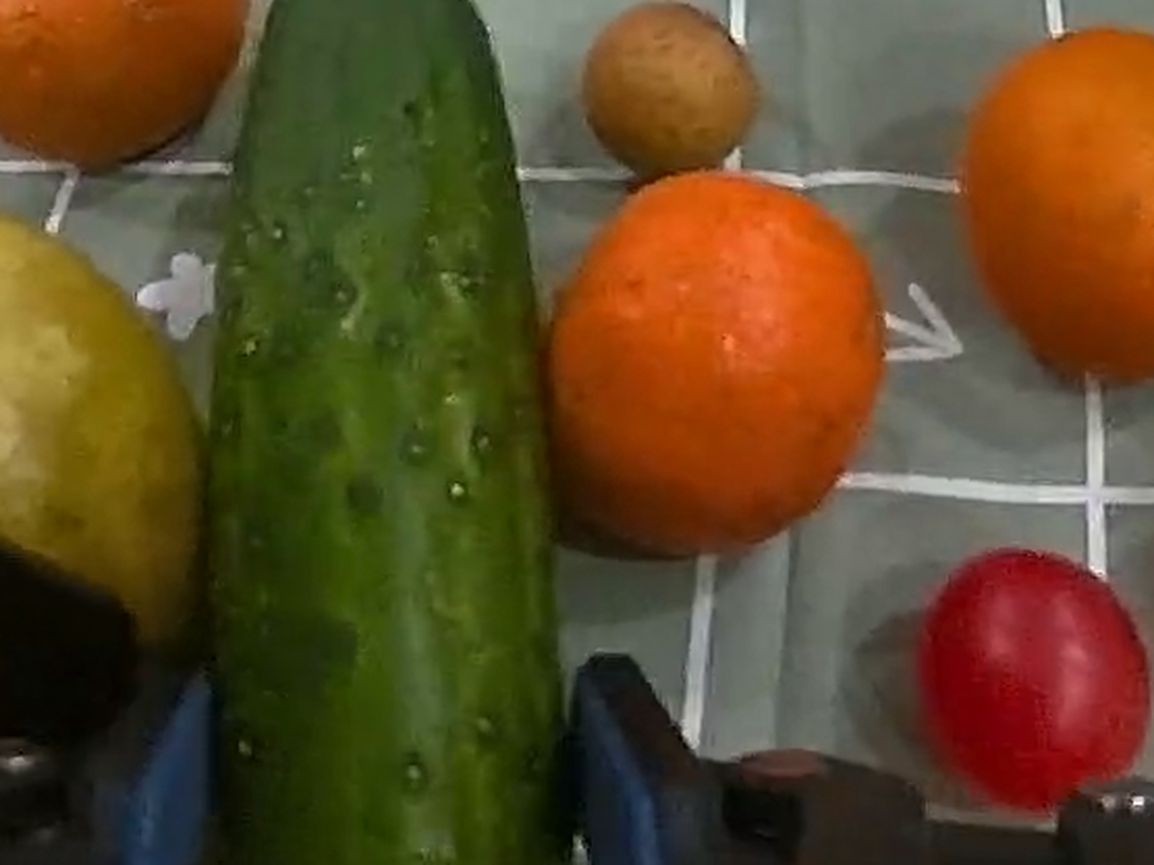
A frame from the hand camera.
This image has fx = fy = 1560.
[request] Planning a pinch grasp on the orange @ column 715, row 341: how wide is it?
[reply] About 3.6cm, judging by the image.
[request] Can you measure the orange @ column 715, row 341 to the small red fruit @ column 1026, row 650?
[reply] About 4.7cm, straight-line.
